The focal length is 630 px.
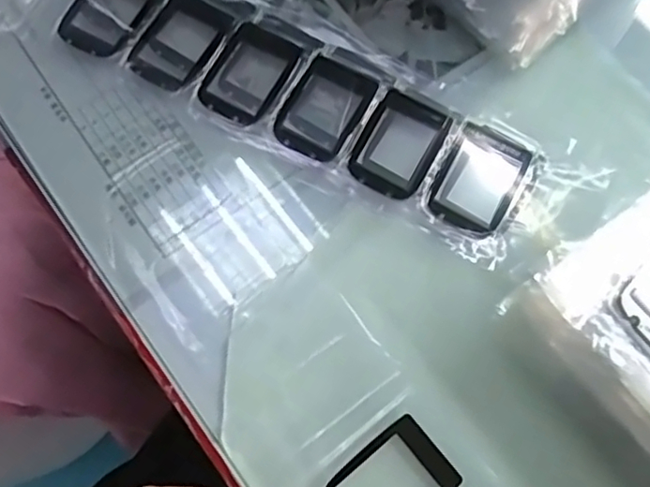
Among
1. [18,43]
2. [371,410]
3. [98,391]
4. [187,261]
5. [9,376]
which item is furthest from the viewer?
[98,391]

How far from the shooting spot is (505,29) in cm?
31.4

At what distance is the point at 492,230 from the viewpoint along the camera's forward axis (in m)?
0.288

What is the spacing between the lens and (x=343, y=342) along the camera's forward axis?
0.909 feet

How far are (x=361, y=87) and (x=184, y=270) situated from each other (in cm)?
12.4

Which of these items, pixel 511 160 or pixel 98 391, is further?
pixel 98 391

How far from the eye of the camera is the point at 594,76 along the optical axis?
0.323 metres

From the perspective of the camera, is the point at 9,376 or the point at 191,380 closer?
the point at 191,380

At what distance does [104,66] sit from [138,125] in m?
0.036

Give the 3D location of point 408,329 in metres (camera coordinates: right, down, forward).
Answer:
(0.037, 0.038, 0.275)

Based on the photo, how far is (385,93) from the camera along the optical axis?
0.311m

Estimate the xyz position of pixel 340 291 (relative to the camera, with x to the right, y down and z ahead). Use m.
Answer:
(0.007, 0.022, 0.284)

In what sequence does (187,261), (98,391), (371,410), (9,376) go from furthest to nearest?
(98,391) → (9,376) → (187,261) → (371,410)

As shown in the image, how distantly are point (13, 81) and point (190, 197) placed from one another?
11.1 centimetres

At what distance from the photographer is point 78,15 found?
1.057 feet

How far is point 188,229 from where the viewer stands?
0.295 m

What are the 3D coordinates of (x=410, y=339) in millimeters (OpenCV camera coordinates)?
(37, 42, 274)

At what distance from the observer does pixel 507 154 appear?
0.990 feet

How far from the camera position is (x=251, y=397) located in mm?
274

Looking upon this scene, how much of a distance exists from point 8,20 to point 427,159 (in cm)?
22.5

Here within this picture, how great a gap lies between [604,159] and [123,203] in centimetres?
22.9

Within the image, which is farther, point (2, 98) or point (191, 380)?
point (2, 98)

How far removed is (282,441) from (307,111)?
0.508 ft
